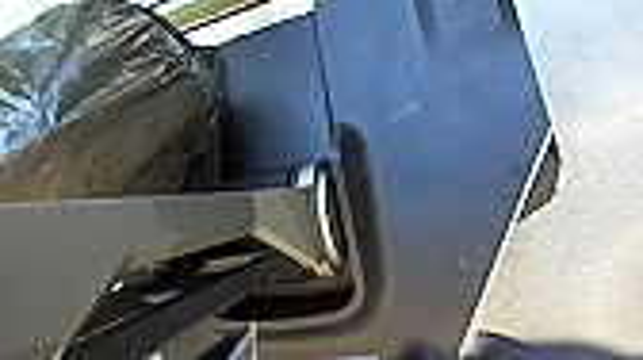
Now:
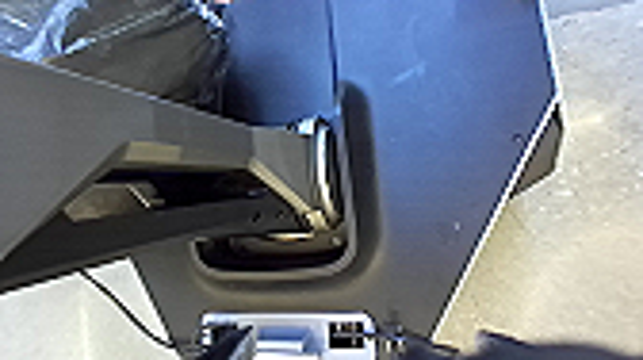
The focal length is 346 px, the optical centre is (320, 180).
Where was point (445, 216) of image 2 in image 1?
[450, 254]
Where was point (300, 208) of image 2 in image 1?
[305, 264]
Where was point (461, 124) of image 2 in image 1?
[459, 160]
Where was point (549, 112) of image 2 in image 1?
[545, 145]
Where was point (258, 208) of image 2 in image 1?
[263, 273]
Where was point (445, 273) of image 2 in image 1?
[457, 312]
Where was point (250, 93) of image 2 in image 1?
[248, 137]
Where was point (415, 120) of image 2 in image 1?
[413, 159]
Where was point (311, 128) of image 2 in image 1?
[312, 176]
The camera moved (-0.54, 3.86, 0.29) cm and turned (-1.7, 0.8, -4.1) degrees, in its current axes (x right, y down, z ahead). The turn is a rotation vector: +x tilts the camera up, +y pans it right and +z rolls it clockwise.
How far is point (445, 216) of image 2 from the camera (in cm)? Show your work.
Match in image 1: (450, 254)
Lens distortion: small
Without the rotation = (450, 254) rotated by (1.7, -0.8, 4.1) degrees = (439, 252)
Disparity in y = 252 - 216 = 36 px
Pixels from centre = 252 - 180 = 72 px
Depth = (focal length * move down - pixels from centre * move ahead) / disparity = (346 * 3.86 - 72 * 0.29) / 36 = (1335.56 - 20.88) / 36 = 1314.68 / 36 = 36.5 cm
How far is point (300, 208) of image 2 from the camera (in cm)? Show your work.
Match in image 1: (305, 264)
Lens distortion: small
Without the rotation = (305, 264) rotated by (1.7, -0.8, 4.1) degrees = (295, 252)
Disparity in y = 252 - 208 = 44 px
Pixels from centre = 252 - 180 = 72 px
Depth = (focal length * move down - pixels from centre * move ahead) / disparity = (346 * 3.86 - 72 * 0.29) / 44 = (1335.56 - 20.88) / 44 = 1314.68 / 44 = 29.9 cm
